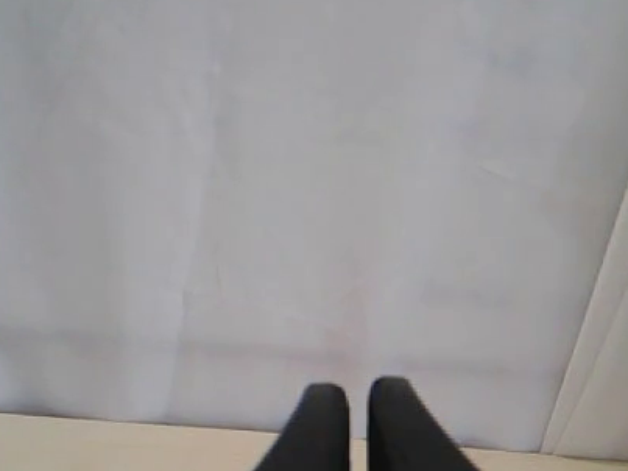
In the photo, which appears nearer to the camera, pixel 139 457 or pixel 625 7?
pixel 625 7

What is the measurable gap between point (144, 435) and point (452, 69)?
0.561m

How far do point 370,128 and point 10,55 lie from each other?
15.43 inches

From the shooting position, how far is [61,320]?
91.9 cm

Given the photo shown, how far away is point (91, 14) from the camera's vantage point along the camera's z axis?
82.1cm

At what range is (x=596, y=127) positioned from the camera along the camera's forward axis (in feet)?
2.821

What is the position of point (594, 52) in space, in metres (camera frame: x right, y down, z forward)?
(0.303, -0.197, 0.835)

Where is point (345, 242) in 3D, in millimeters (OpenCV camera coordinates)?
(37, 8, 896)

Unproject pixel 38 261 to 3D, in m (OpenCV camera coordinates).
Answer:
(-0.319, 0.030, 0.898)

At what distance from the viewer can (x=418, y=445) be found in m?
0.091

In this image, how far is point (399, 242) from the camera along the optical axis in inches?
35.31

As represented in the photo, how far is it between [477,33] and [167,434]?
0.591 meters

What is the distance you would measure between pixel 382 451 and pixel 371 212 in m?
0.798

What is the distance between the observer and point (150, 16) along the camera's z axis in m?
0.821

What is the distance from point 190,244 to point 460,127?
0.335 metres

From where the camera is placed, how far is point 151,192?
2.873 ft

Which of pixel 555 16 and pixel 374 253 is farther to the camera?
pixel 374 253

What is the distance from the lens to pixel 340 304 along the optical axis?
918mm

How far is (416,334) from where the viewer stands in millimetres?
931

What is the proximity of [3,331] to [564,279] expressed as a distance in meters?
0.671
